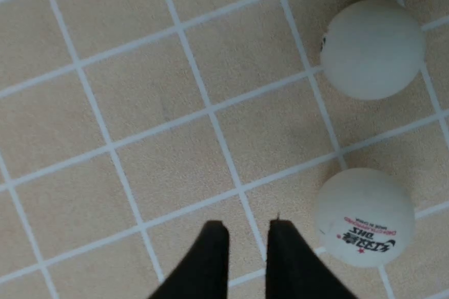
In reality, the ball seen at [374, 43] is 0.038 m wide.
